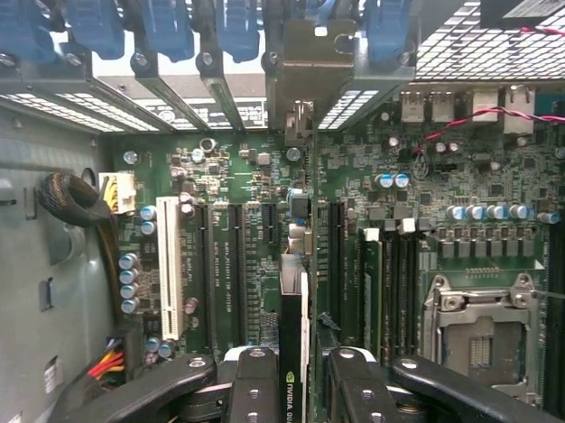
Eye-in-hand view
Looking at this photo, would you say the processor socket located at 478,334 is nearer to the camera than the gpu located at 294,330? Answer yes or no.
no

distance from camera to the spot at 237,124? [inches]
7.6

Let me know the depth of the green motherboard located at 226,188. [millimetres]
221

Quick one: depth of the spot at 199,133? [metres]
0.217

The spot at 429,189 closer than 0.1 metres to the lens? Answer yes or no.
no

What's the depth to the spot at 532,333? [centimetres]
23.1

